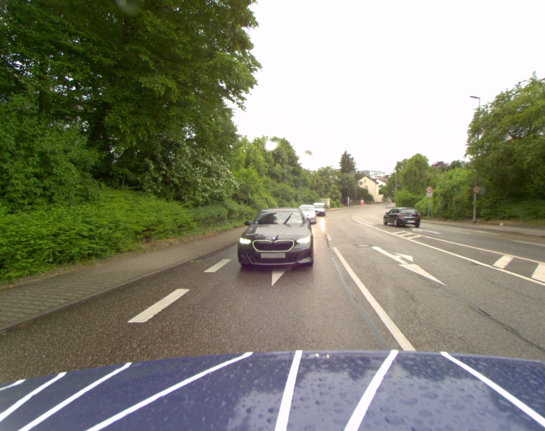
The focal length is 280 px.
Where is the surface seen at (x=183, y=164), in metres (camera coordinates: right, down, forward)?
(-4.09, -2.41, 13.83)

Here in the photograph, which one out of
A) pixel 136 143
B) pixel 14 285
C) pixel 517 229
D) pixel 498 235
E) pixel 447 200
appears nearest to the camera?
pixel 14 285

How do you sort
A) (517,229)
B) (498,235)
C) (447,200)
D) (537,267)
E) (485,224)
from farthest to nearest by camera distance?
1. (447,200)
2. (485,224)
3. (517,229)
4. (498,235)
5. (537,267)

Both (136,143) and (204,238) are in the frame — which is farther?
(204,238)

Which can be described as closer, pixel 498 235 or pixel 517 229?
pixel 498 235

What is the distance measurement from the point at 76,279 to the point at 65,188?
2.19m

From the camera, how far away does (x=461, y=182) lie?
83.3 feet

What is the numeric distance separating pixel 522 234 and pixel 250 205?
743 inches

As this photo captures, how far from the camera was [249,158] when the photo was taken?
3948cm

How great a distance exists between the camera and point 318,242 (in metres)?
12.3

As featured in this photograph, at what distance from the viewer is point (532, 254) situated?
8551 mm

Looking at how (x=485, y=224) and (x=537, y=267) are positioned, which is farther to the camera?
(x=485, y=224)

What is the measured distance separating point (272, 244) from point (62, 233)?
4542mm

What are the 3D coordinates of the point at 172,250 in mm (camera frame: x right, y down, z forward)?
(-3396, 1187, 10237)

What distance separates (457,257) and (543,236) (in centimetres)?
965

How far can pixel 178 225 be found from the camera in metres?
11.2

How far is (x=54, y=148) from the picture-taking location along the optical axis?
279 inches

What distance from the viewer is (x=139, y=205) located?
419 inches

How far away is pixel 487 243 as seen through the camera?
1151 centimetres

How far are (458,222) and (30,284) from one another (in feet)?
94.2

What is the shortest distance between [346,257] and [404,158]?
6976cm

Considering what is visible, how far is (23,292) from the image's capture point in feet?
19.2

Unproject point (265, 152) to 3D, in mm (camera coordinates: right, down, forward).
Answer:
(-934, -10596, 47354)
